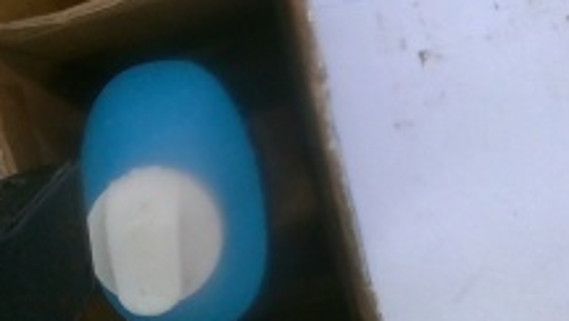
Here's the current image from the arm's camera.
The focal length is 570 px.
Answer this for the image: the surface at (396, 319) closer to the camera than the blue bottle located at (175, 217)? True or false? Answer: False.
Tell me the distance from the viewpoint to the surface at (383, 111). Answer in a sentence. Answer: The surface at (383, 111) appears at a camera distance of 0.330 m.
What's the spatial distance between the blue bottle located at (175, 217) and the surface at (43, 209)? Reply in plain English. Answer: Straight-line distance, the blue bottle located at (175, 217) to the surface at (43, 209): 0.051 m.
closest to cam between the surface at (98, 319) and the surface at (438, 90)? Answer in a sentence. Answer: Between the surface at (98, 319) and the surface at (438, 90), the one more in the foreground is the surface at (98, 319).
